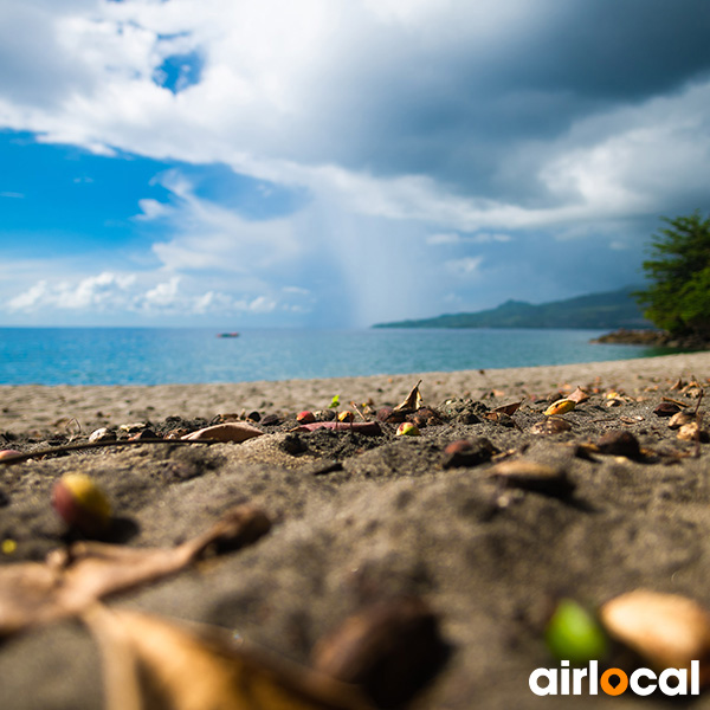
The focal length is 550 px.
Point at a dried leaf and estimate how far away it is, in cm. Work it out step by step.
Position in the image: (342, 426)
Endpoints: (291, 430), (381, 427)
Size in pixels = √((381 − 291)² + (430 − 427)²) = 90 px
Real size ≈ 10.0 cm
Depth = focal length × real size ÷ size in pixels = 550 × 10.0 ÷ 90 = 61.1 cm
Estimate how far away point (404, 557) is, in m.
0.29
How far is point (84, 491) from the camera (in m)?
0.32
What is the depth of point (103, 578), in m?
0.27
